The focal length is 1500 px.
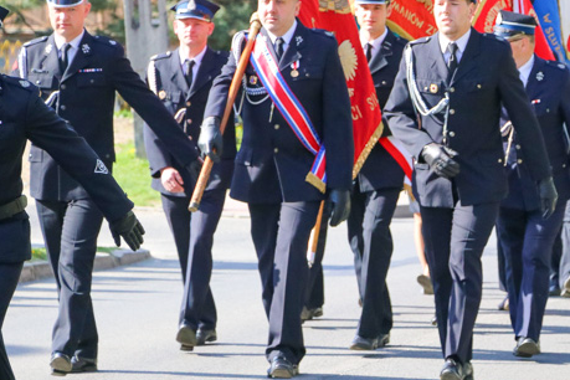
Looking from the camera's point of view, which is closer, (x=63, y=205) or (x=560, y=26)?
(x=63, y=205)

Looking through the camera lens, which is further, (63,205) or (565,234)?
(565,234)

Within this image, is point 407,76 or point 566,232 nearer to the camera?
point 407,76

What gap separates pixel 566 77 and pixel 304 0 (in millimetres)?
1734

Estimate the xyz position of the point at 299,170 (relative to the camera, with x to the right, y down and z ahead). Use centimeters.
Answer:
(8, -10, 817)

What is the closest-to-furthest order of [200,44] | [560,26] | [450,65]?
[450,65], [200,44], [560,26]

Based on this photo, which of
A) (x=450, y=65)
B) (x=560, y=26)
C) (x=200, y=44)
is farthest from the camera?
(x=560, y=26)

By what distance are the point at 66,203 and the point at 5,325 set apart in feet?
6.67

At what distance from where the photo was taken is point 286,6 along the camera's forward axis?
8.22 metres

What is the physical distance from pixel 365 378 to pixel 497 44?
197 centimetres

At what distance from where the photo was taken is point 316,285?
10388mm

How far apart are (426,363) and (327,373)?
2.21ft

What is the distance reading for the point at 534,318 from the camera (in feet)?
29.5

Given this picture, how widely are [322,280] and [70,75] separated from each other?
2.85 meters

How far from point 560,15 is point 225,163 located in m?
4.36

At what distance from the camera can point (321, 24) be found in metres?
9.53

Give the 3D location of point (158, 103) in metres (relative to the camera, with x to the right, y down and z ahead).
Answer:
(-0.68, -0.46, 8.07)

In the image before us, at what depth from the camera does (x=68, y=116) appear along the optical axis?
27.3 feet

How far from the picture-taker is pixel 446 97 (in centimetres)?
810

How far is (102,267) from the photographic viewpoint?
530 inches

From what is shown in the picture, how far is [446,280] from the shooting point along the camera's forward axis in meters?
8.12

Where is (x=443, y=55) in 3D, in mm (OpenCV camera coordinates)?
(869, -736, 8184)

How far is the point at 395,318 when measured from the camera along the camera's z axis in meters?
10.6
